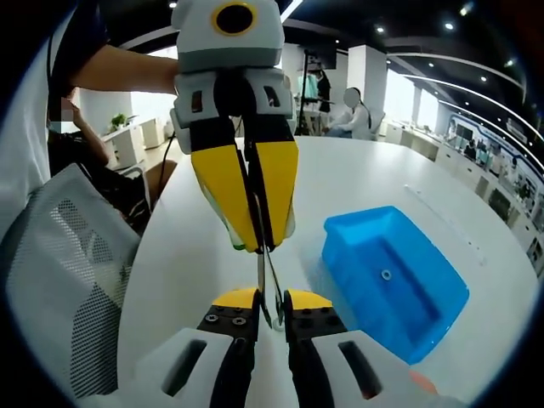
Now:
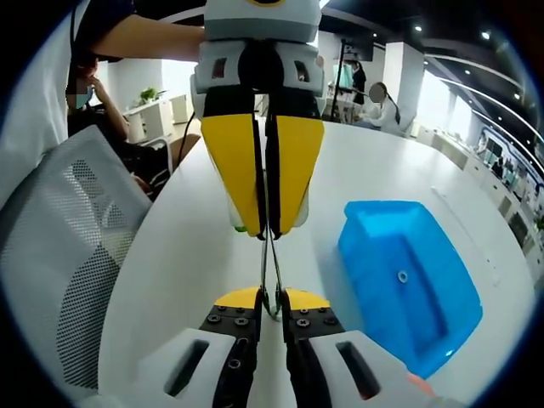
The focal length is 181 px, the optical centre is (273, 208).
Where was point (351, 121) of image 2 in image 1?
[319, 130]
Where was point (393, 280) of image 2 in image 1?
[378, 279]
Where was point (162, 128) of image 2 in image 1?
[135, 155]
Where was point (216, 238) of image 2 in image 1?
[209, 265]
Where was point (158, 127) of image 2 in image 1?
[130, 154]
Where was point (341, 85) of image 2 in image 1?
[306, 96]
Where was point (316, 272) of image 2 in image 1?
[306, 284]
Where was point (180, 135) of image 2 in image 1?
[154, 162]
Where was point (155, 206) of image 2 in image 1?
[145, 238]
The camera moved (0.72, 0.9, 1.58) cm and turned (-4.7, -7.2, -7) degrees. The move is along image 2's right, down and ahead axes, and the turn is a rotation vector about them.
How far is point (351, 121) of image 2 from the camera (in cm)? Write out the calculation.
Same point in image 1: (319, 130)
Lens distortion: too large to triangulate
Estimated depth ≈ 185.5 cm
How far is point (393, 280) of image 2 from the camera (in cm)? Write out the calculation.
Same point in image 1: (378, 279)
Lens distortion: too large to triangulate
Estimated depth ≈ 14.7 cm
